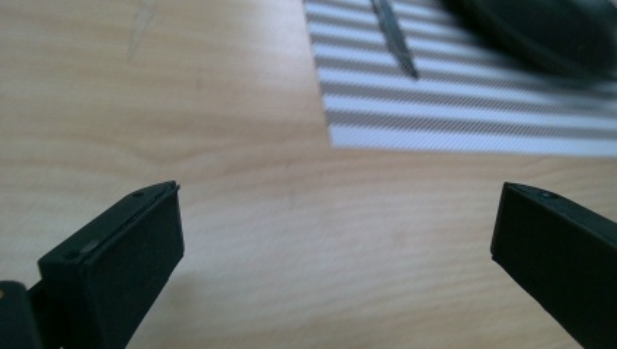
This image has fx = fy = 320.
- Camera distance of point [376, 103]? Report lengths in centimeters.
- 20.1 cm.
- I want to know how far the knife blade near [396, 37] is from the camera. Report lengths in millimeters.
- 245 mm.
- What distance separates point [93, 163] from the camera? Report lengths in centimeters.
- 14.1 cm.
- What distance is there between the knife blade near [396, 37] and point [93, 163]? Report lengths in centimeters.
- 22.0 cm.
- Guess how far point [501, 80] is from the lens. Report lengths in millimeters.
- 251 mm.
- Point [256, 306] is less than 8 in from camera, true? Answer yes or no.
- Yes.
